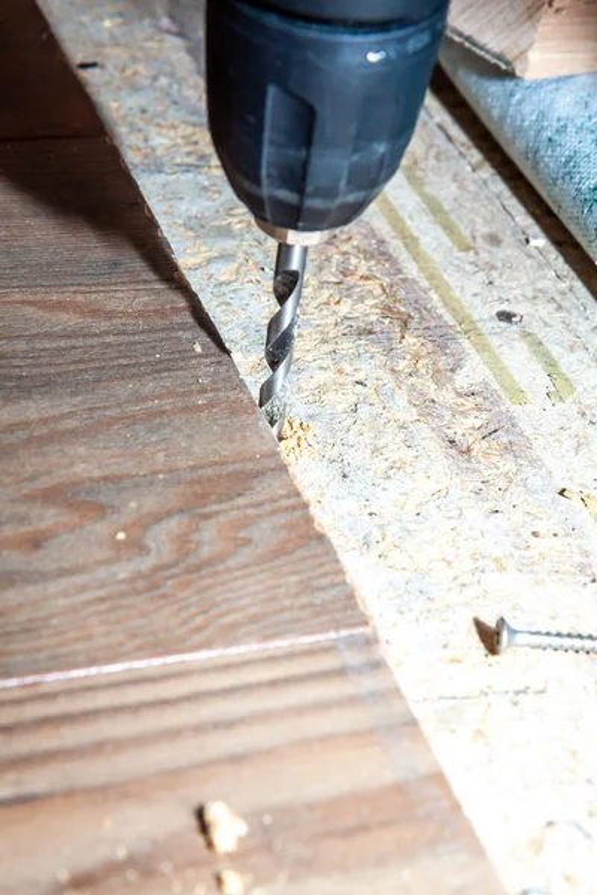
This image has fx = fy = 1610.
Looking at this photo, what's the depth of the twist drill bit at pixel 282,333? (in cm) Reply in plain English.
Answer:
The z-distance from the camera to the twist drill bit at pixel 282,333 is 42.6 cm.
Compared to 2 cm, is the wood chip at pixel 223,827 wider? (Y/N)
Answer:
N.
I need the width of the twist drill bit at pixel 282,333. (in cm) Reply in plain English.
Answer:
To grasp the twist drill bit at pixel 282,333, the gripper must open about 0.7 cm.
